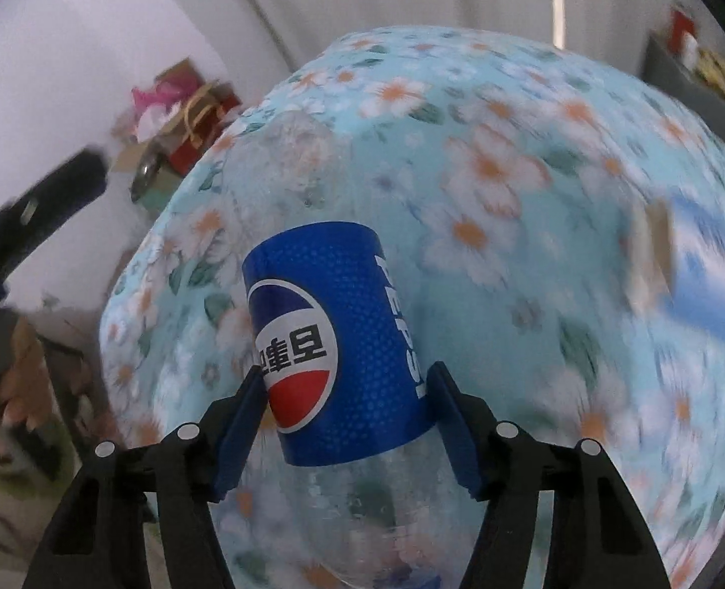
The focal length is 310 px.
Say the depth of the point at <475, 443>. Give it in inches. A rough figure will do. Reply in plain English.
That's 3 in.

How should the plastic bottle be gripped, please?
Gently around its middle, without crushing it.

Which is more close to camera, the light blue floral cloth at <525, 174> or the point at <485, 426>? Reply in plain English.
The point at <485, 426> is closer.

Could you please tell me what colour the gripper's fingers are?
The gripper's fingers are black.

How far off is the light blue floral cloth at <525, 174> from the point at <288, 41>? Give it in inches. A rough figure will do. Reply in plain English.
Just about 51 in.

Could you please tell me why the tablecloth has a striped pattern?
The tablecloth isn't striped; it has a floral pattern.

